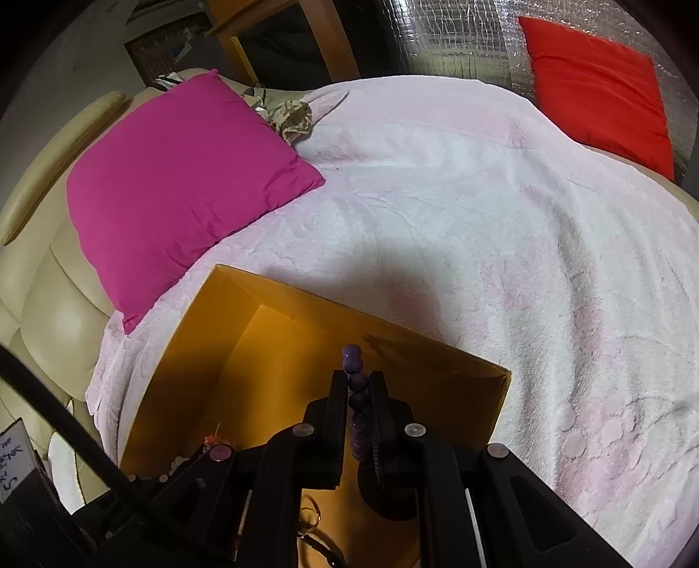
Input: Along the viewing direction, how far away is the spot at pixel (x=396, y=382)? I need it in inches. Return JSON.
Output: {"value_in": 6.3}
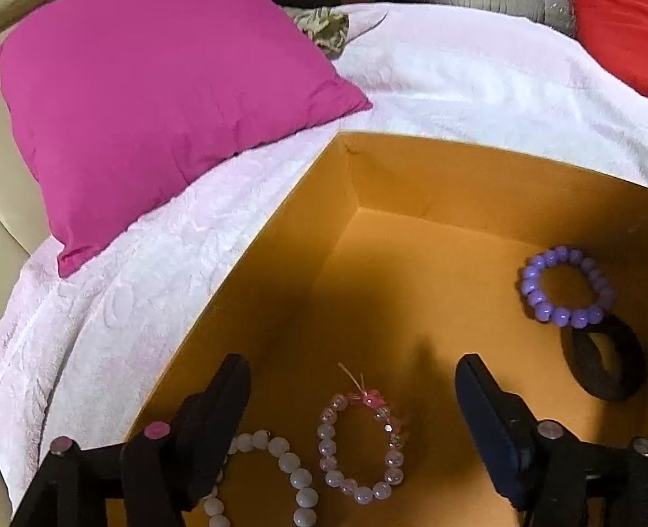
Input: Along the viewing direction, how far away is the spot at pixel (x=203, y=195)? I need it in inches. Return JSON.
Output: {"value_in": 12.4}
